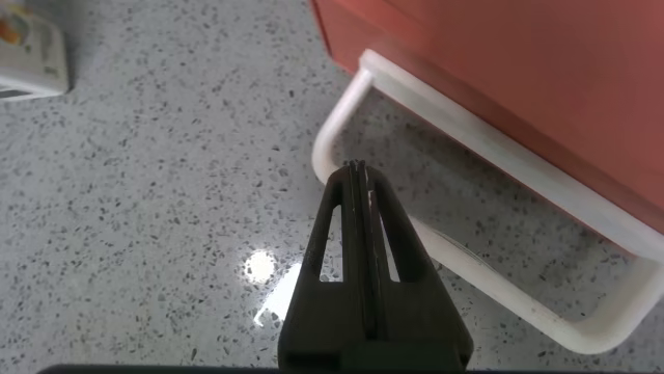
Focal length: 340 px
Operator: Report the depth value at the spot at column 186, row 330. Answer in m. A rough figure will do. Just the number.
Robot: 0.20
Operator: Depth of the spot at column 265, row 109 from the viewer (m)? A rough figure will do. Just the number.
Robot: 0.19
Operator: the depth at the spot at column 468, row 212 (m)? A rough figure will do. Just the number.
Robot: 0.18
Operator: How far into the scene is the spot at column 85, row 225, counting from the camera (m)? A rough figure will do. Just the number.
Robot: 0.20
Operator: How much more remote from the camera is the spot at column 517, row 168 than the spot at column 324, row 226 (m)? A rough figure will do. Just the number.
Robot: 0.03
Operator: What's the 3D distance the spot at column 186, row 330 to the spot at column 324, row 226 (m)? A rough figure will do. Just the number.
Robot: 0.15
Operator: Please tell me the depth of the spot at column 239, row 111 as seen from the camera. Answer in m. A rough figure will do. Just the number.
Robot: 0.19
